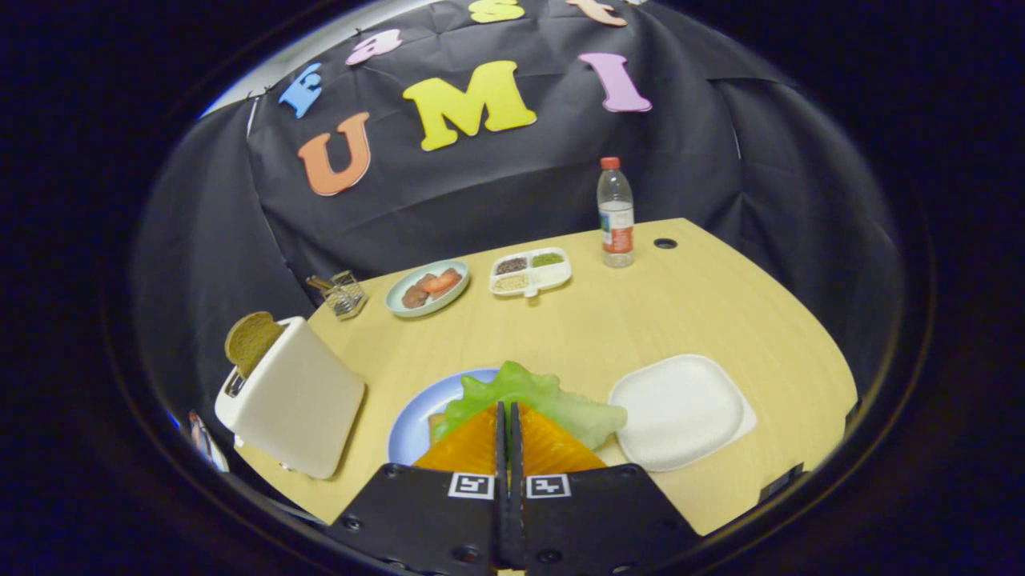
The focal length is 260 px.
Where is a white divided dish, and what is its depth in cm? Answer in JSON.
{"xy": [530, 272], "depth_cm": 50.4}
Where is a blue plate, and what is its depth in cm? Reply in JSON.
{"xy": [416, 420], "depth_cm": 24.3}
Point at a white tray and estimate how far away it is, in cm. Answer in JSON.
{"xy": [681, 410], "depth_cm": 20.0}
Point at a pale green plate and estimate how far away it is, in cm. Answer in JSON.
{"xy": [400, 308], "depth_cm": 51.9}
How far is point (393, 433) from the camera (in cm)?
21.2
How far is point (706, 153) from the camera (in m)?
0.556
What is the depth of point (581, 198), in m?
0.721
